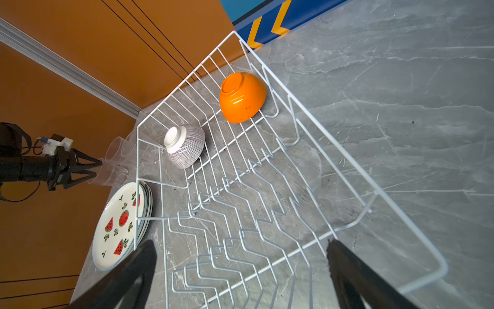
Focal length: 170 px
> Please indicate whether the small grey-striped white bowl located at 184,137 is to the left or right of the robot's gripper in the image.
left
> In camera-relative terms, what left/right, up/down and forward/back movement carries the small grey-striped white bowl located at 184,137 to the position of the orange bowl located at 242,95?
right 13.5 cm, up 7.8 cm and back 4.5 cm
